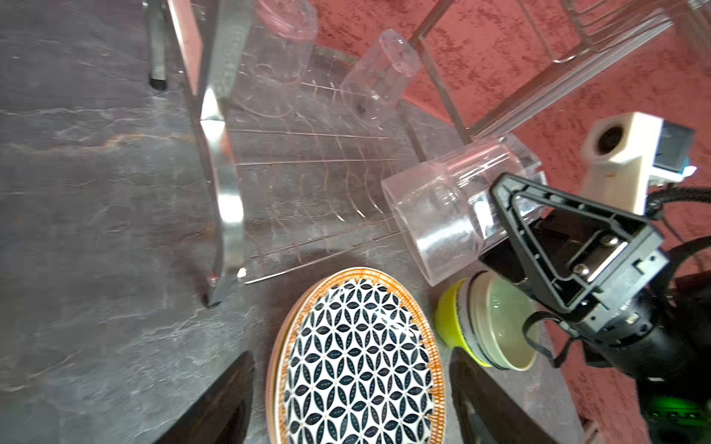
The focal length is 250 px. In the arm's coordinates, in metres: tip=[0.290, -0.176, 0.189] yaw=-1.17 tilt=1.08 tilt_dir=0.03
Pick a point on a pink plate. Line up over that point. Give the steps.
Pink plate: pixel (274, 370)
Going straight down, the gripper lands at: (236, 367)
Gap right in the picture ≈ 0.020 m
Gap up in the picture ≈ -0.003 m
Picture right, in the arm's axes = (cos(yaw), sin(yaw)) = (cos(-1.17), sin(-1.17)) = (0.390, -0.921)
Picture up, in the arm's axes = (-sin(yaw), cos(yaw)) = (0.921, 0.390)
Move = gap right × picture right + gap up × picture up = 0.020 × (0.390, -0.921) + (-0.003) × (0.921, 0.390) = (0.005, -0.020) m
Goal = tip + move = (0.290, -0.176) + (0.005, -0.020) = (0.295, -0.196) m
Distance to move = √(0.005² + (-0.020)²) = 0.021 m
Lined up before moving (within 0.02 m)? 0.021 ≥ 0.02, so no
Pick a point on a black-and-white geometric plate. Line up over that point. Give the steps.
Black-and-white geometric plate: pixel (361, 361)
Going straight down, the gripper lands at: (236, 367)
Gap right in the picture ≈ 0.123 m
Gap up in the picture ≈ 0.004 m
Picture right, in the arm's axes = (cos(yaw), sin(yaw)) = (cos(-1.17), sin(-1.17)) = (0.390, -0.921)
Picture up, in the arm's axes = (-sin(yaw), cos(yaw)) = (0.921, 0.390)
Move = gap right × picture right + gap up × picture up = 0.123 × (0.390, -0.921) + 0.004 × (0.921, 0.390) = (0.052, -0.112) m
Goal = tip + move = (0.290, -0.176) + (0.052, -0.112) = (0.342, -0.288) m
Distance to move = √(0.052² + (-0.112)²) = 0.123 m
Lined up before moving (within 0.02 m)? 0.123 ≥ 0.02, so no
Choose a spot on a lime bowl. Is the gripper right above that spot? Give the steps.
Lime bowl: pixel (450, 319)
Going straight down, the gripper lands at: (236, 367)
Gap right in the picture ≈ 0.253 m
Gap up in the picture ≈ 0.050 m
Picture right, in the arm's axes = (cos(yaw), sin(yaw)) = (cos(-1.17), sin(-1.17)) = (0.390, -0.921)
Picture up, in the arm's axes = (-sin(yaw), cos(yaw)) = (0.921, 0.390)
Move = gap right × picture right + gap up × picture up = 0.253 × (0.390, -0.921) + 0.050 × (0.921, 0.390) = (0.145, -0.214) m
Goal = tip + move = (0.290, -0.176) + (0.145, -0.214) = (0.435, -0.390) m
Distance to move = √(0.145² + (-0.214)²) = 0.258 m
Lined up (within 0.02 m)? 0.258 ≥ 0.02, so no
